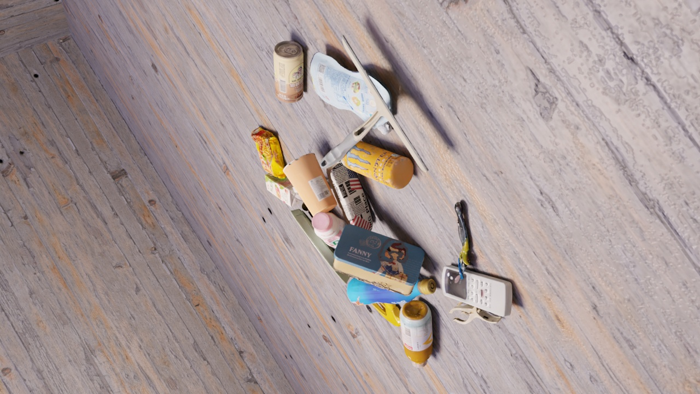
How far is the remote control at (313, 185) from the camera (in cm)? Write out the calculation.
Edges: (293, 188), (326, 182)
Real size across the view ~ 7.8 cm
Apparent size = sqrt((326 - 293)**2 + (188 - 182)**2) = 34 px
Focal length ~ 500 px
Distance from the camera = focal length * real size / apparent size = 500 * 7.8 / 34 = 114.7 cm
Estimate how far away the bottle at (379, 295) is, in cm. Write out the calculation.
Edges: (346, 291), (435, 291)
Real size across the view ~ 18.9 cm
Apparent size = 435 - 346 = 89 px
Distance from the camera = focal length * real size / apparent size = 500 * 18.9 / 89 = 106.2 cm
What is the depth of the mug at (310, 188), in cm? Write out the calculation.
Edges: (299, 157), (327, 212)
Real size across the view ~ 13.2 cm
Apparent size = sqrt((327 - 299)**2 + (212 - 157)**2) = 62 px
Distance from the camera = focal length * real size / apparent size = 500 * 13.2 / 62 = 106.5 cm
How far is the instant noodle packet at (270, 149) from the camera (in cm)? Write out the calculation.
Edges: (261, 126), (280, 179)
Real size across the view ~ 14.9 cm
Apparent size = sqrt((280 - 261)**2 + (179 - 126)**2) = 56 px
Distance from the camera = focal length * real size / apparent size = 500 * 14.9 / 56 = 133.0 cm
